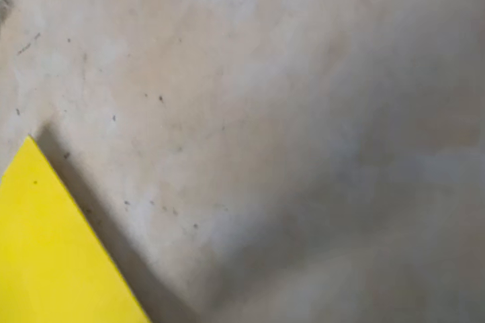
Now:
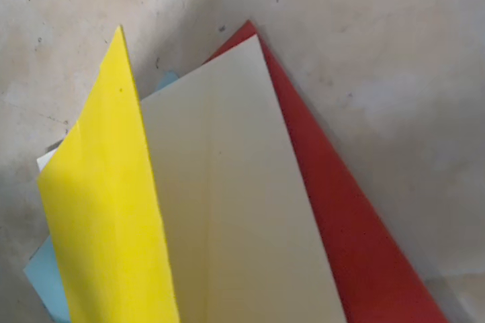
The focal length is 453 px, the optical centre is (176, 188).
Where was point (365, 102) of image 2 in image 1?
[211, 234]
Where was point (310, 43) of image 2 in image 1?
[149, 167]
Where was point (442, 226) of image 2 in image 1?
out of view
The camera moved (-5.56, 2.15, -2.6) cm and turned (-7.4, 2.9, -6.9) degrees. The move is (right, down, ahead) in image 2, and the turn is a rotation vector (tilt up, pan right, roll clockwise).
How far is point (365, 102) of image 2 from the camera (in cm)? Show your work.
Same point in image 1: (211, 234)
Lens distortion: small, but non-square pixels can throw off triangulation
Depth by eye ≈ 13.9 cm
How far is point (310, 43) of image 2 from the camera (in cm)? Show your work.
Same point in image 1: (149, 167)
Lens distortion: small, but non-square pixels can throw off triangulation
Depth by eye ≈ 14.8 cm
